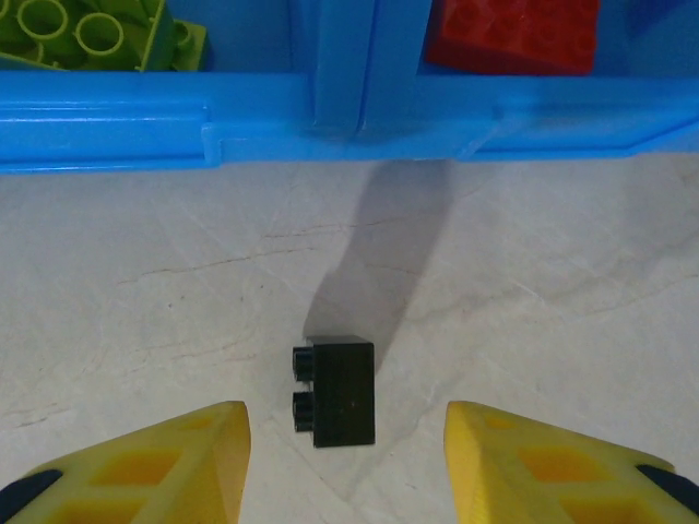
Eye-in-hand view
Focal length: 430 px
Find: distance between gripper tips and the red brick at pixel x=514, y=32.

15.9 cm.

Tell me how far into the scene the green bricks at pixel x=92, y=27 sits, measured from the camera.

12.7 cm.

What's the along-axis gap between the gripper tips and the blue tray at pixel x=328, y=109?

4.9 cm.

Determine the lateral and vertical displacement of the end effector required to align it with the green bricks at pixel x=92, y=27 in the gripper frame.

7.6 cm to the left, 8.0 cm up.

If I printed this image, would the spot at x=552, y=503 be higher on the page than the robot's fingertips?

No.

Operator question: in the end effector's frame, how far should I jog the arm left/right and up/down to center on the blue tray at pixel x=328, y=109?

0.5 cm to the left, 6.0 cm up.

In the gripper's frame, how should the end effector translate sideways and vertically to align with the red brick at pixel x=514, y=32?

6.6 cm to the right, 8.1 cm up.

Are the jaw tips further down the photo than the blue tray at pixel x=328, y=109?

Yes.

